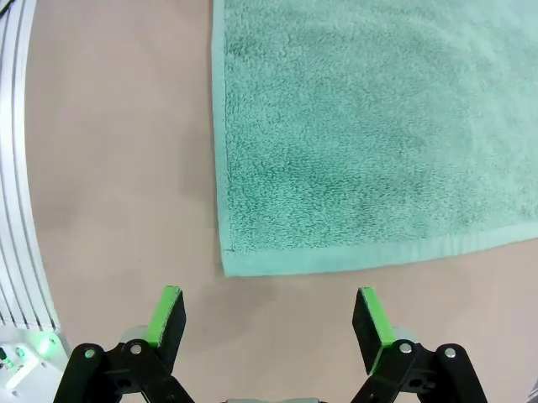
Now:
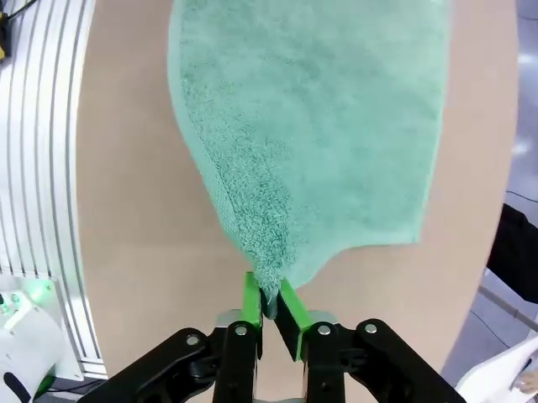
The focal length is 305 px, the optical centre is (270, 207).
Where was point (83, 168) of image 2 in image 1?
[37, 197]
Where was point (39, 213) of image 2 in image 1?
[30, 256]
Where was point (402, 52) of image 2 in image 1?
out of view
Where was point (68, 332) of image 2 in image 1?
hidden
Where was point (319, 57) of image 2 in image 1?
out of view
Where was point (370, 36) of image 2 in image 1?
out of view
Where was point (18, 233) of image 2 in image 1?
[13, 280]
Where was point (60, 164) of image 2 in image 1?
hidden
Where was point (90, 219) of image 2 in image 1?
[56, 269]
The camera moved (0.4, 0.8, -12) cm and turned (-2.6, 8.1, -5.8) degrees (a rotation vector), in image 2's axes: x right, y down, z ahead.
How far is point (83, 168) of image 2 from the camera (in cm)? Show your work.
In image 1: (37, 197)
Lens distortion: too large to triangulate
Estimated depth ~ 26.2 cm
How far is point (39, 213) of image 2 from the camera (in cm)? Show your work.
In image 1: (30, 256)
Lens distortion: too large to triangulate
Estimated depth ~ 38.2 cm
